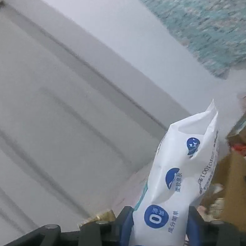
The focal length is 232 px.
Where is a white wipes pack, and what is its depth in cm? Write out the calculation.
Location: (177, 194)
Opposite edges: (147, 181), (197, 200)
Span in pixels = sqrt((197 - 147)^2 + (200 - 181)^2) = 53 px
Actual span ≈ 2.9 cm
Distance = focal length * actual span / span in pixels = 232 * 2.9 / 53 = 12.7 cm
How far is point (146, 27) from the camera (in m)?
1.611
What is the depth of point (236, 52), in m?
1.579
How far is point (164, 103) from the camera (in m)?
1.587
